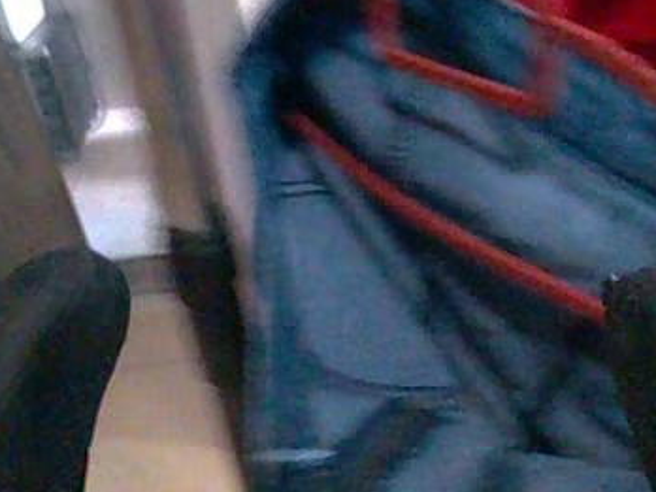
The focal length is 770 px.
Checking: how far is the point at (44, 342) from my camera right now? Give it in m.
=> Approx. 0.074 meters.
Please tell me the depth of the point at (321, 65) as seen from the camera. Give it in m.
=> Approx. 0.278 meters.
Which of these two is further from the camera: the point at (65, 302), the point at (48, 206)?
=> The point at (48, 206).
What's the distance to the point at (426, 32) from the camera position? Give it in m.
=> Approx. 0.258 meters.
